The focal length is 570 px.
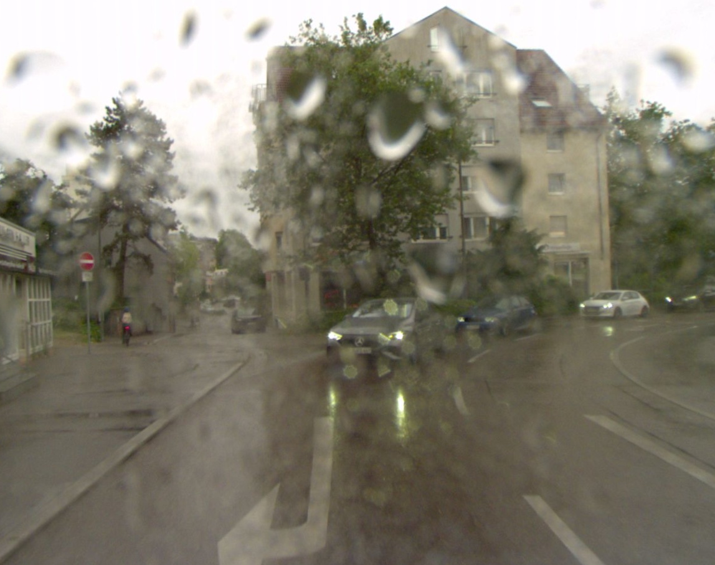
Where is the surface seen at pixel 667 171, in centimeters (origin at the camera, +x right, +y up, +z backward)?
(1985, 714, -4002)

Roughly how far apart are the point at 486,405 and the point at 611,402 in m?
2.12

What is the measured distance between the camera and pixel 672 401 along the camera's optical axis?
9448 millimetres

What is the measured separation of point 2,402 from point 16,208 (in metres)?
39.0

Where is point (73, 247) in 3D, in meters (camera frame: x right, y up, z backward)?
(-22.25, 2.70, -41.75)

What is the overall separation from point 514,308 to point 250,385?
15165mm

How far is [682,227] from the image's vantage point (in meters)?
42.3

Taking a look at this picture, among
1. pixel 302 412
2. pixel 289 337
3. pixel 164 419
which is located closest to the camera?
pixel 164 419

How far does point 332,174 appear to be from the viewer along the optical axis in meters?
24.2

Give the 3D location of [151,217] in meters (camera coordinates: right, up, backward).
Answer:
(-15.15, 4.68, -39.54)

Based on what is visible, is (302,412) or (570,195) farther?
(570,195)

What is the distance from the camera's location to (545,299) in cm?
3024

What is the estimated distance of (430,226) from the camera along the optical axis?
2703 cm

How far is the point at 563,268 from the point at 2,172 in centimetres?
4066

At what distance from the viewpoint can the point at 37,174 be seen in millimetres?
40915

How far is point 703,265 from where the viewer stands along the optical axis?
46.7 metres

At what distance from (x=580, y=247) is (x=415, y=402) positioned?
102ft

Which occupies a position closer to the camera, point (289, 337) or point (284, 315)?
point (289, 337)

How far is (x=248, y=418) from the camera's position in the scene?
7.57 metres

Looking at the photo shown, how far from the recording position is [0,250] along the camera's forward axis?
13.5 meters

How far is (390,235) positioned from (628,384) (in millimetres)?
17914

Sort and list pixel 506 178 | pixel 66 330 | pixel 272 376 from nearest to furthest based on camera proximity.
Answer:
pixel 272 376 < pixel 66 330 < pixel 506 178

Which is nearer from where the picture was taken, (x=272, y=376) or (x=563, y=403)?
(x=563, y=403)
